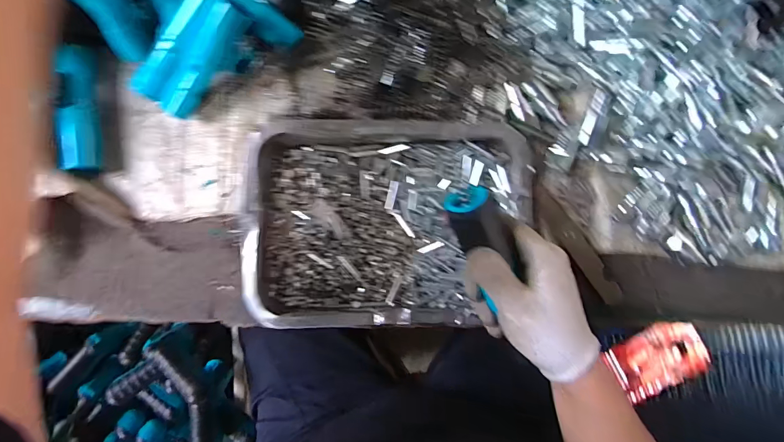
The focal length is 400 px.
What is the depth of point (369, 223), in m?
0.35
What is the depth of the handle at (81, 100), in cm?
37.9
